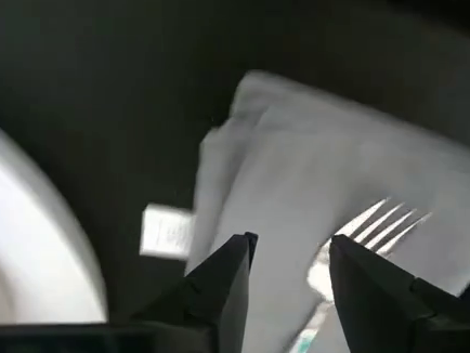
To move the napkin at (x=307, y=156) closer to the middle of the picture, which way would it have to go, left or right?
=> left
Which thirds line would the napkin at (x=307, y=156) have to cross the centre of the frame to reach: left or right?
=> left
